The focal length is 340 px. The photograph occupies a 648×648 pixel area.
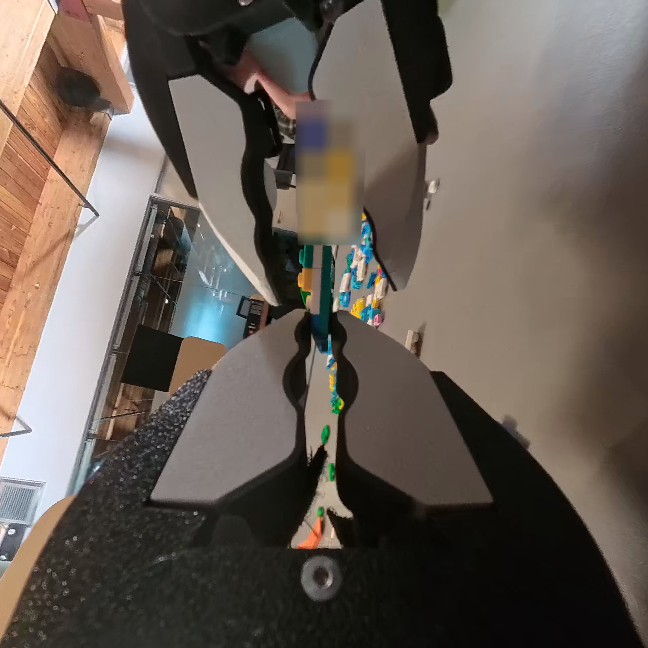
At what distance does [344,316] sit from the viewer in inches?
4.76

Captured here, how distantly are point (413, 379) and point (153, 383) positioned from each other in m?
1.781

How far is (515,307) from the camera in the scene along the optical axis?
136mm

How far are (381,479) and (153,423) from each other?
0.052 m

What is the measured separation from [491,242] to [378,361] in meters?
0.099

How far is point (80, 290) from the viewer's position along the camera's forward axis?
3734 mm

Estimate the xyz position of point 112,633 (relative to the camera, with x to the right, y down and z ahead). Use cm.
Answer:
(-2.7, 4.0, 4.2)

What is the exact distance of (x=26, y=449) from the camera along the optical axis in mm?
3325

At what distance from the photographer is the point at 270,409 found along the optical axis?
8.2 centimetres

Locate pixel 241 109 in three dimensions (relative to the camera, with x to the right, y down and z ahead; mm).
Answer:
(-29, -74, 123)

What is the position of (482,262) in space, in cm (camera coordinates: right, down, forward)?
(7.4, -2.8, 16.5)

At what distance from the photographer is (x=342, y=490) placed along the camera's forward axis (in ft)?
0.245

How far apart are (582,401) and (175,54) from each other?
6.68 inches

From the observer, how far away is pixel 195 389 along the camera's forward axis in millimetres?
87

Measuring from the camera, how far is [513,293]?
5.45 inches

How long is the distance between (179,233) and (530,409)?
4.560 meters

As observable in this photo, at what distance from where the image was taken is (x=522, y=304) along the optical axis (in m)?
0.133

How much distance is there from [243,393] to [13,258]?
4.705 metres
